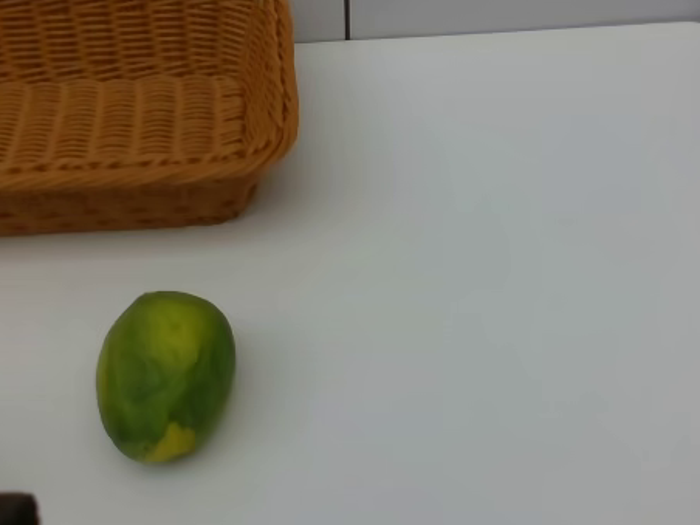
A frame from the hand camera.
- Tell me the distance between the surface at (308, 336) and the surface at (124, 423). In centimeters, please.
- Close to 11.6 cm.
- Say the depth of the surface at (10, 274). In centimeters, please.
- Roughly 52.4 cm from the viewpoint.
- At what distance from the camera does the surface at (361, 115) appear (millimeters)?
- About 632 mm.
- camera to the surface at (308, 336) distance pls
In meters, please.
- Roughly 0.489 m.
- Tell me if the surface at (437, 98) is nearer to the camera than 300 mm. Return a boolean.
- false
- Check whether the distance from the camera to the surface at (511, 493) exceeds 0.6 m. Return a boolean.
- false
